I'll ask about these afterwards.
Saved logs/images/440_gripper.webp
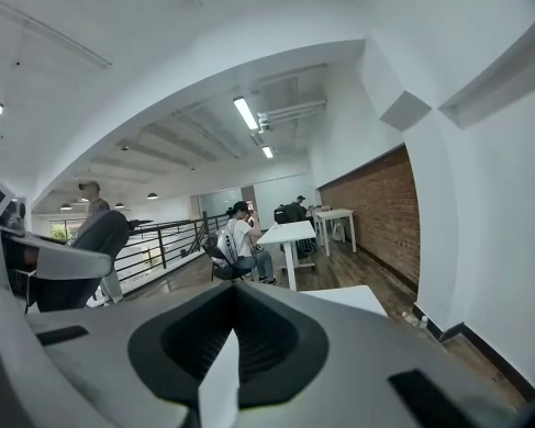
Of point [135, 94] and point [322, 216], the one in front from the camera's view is point [135, 94].
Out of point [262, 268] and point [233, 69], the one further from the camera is point [262, 268].
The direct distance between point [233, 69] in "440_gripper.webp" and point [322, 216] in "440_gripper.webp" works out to 2.33 meters.
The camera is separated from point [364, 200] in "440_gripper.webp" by 2.26 meters.
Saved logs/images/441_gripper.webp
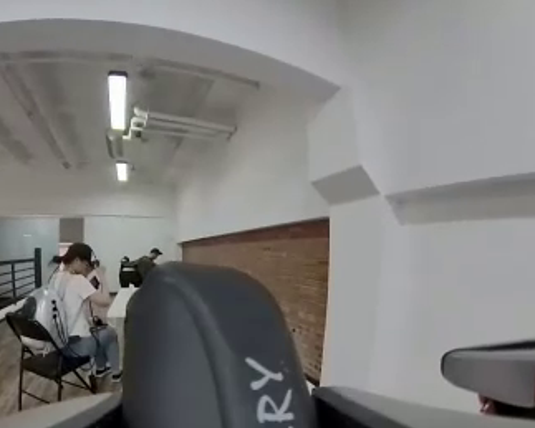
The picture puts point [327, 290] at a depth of 1.78 meters.
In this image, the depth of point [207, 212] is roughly 3.51 meters.
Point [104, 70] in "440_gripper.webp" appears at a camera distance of 0.96 meters.
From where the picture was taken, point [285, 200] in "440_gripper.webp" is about 4.66 meters away.
